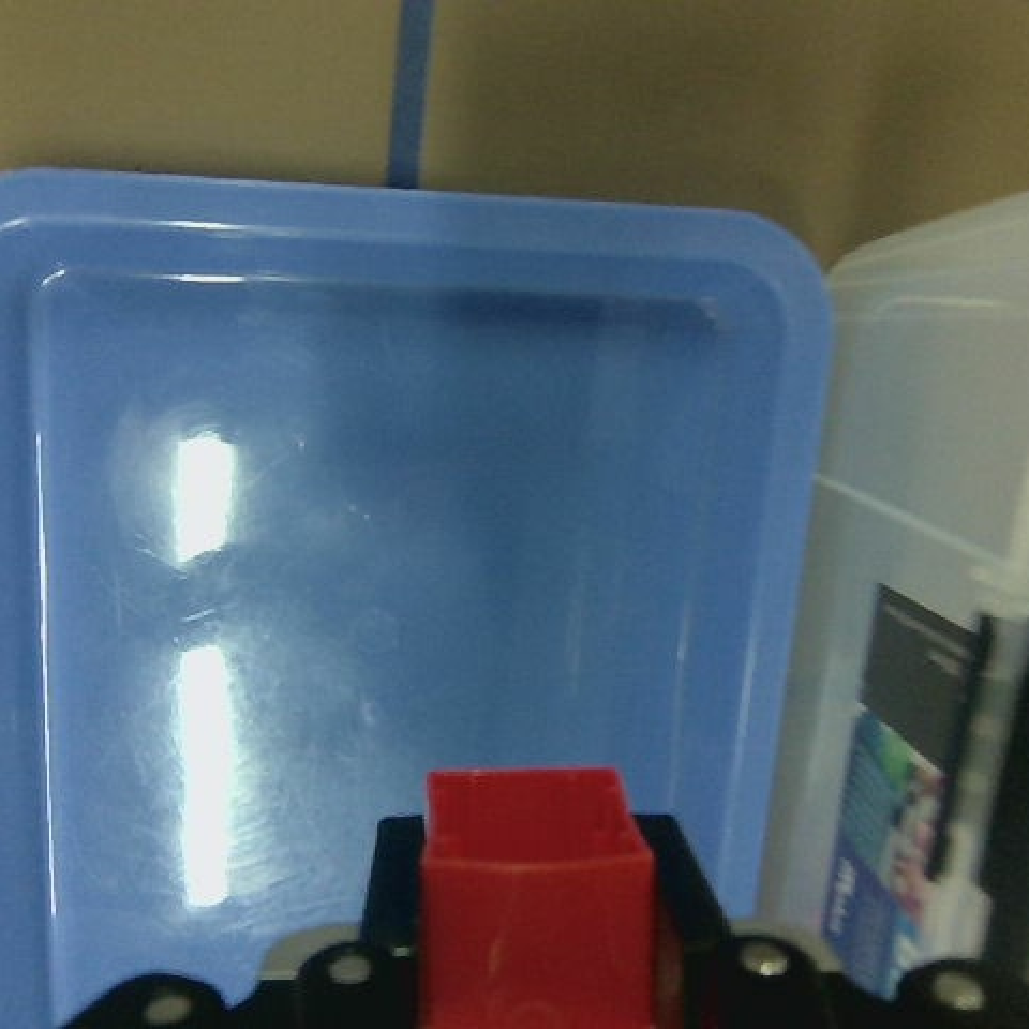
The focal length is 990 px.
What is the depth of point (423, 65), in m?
0.294
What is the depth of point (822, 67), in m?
0.306
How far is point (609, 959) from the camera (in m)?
0.114
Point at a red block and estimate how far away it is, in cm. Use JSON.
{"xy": [537, 901], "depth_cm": 12.4}
